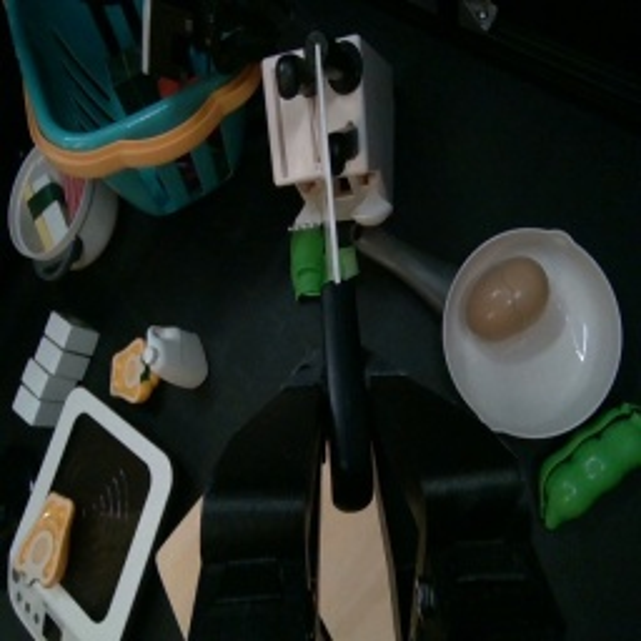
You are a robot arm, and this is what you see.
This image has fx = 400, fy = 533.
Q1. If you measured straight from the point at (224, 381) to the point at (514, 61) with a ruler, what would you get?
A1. 33.3 cm

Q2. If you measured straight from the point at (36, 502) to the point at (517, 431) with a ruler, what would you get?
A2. 43.7 cm

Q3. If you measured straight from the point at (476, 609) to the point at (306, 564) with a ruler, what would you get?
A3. 3.0 cm

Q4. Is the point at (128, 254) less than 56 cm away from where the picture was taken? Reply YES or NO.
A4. YES

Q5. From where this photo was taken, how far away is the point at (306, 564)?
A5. 7.4 cm

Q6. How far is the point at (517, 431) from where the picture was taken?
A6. 27.5 cm

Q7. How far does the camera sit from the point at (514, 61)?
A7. 33.3 cm

